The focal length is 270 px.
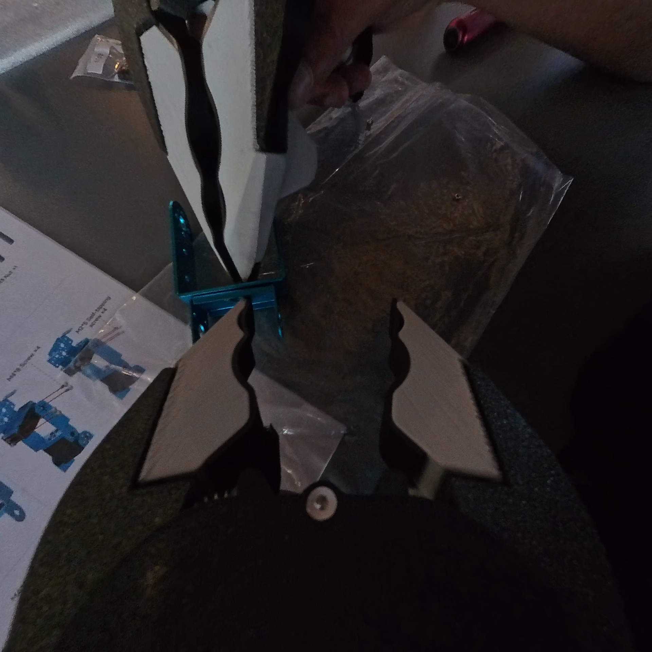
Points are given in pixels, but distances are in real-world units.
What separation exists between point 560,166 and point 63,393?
0.35 m

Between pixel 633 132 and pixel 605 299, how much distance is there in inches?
5.81

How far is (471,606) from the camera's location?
4.0cm

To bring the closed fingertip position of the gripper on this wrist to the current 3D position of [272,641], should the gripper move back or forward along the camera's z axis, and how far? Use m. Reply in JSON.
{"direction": "back", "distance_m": 0.115}

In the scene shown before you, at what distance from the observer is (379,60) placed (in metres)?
0.22

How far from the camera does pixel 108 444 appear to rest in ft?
0.21

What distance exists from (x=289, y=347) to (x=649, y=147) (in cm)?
30.4

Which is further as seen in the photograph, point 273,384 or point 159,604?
point 273,384

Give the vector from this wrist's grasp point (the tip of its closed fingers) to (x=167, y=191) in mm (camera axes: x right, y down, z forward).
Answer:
(-105, -75, 29)

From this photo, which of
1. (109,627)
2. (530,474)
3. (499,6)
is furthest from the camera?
(499,6)

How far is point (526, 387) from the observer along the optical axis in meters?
0.16

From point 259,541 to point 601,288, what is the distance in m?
0.23

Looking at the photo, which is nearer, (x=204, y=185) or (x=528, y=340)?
(x=204, y=185)

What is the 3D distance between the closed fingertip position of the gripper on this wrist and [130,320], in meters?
0.11

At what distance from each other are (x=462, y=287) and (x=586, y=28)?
200mm

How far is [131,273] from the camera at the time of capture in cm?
16.6

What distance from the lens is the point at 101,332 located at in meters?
0.16

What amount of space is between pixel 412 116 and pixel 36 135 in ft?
0.87

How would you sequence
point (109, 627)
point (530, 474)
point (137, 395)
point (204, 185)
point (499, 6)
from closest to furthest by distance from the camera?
point (109, 627), point (530, 474), point (204, 185), point (137, 395), point (499, 6)

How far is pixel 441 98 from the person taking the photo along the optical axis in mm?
210

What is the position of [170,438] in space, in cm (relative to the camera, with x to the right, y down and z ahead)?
(-3.8, 2.8, 6.7)

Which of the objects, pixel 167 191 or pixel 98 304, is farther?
pixel 167 191

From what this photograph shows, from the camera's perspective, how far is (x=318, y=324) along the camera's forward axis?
161 mm

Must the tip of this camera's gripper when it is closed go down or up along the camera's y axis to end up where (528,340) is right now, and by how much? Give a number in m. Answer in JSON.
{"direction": "down", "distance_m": 0.023}

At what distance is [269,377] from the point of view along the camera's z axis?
0.500 feet

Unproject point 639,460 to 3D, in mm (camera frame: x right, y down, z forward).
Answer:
(159, 68, 138)

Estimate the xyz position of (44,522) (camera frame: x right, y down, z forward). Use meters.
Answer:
(-0.134, 0.093, 0.130)
